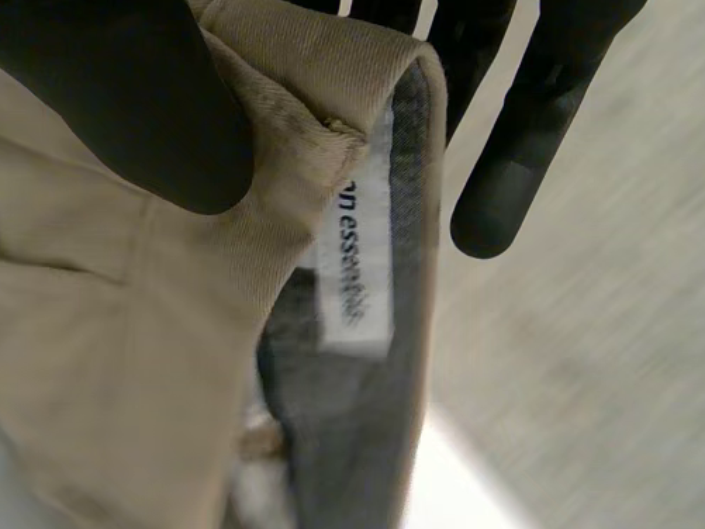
Is the gap between the camera and the spot at column 576, row 237 smaller than 100 centimetres? Reply YES or NO.
YES
For this image, determine the depth of the spot at column 681, row 111. No need to be exact. Say it as you would aloud.
sixty-one centimetres
If I'm looking through this camera, how far away is the spot at column 515, row 296? No need to be exact. Say it as you would aloud.
sixty-seven centimetres
From where this photo was taken, how far away is the spot at column 528, row 448? No need to be exact. Say it as you would aloud.
sixty-eight centimetres
How distant is the spot at column 525, row 462 from the spot at column 528, row 448? No need to be exact. Say it as you would aloud.
two centimetres
Is the separation between the spot at column 498, row 279 and the camera under 30 centimetres? Reply YES or NO.
NO
What is the true 3D distance from the spot at column 576, row 237 to the spot at column 498, row 279? No need to be exact. Say it as you would aloud.
ten centimetres
